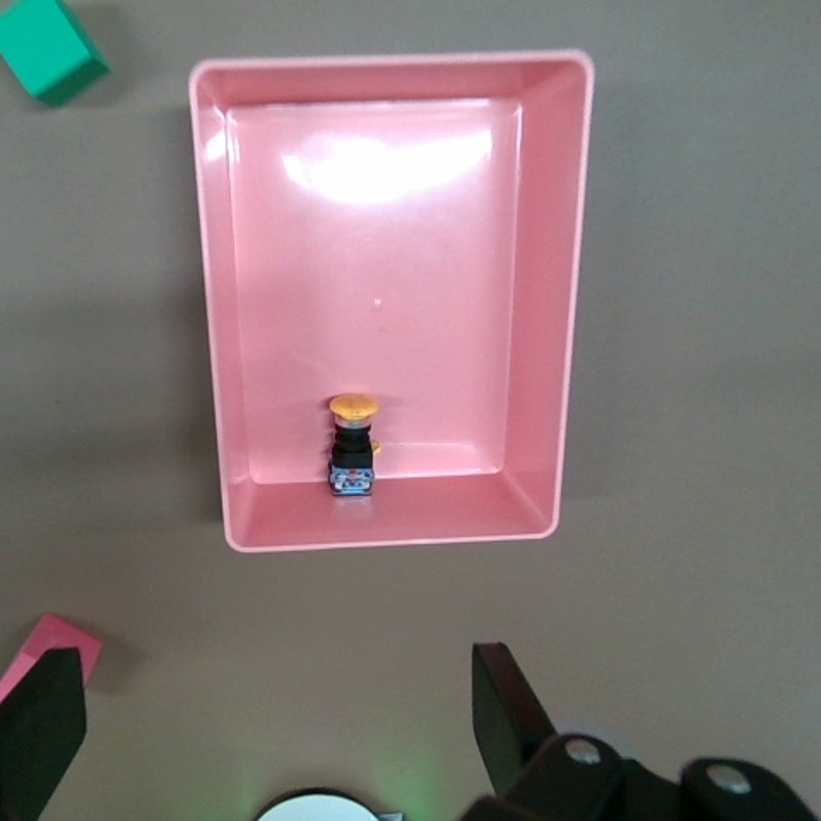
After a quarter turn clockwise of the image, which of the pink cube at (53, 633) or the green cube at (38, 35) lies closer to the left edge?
the pink cube
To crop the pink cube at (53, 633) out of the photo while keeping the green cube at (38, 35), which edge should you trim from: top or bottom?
bottom
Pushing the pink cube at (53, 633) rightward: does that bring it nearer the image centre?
yes
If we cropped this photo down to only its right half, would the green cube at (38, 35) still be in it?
no
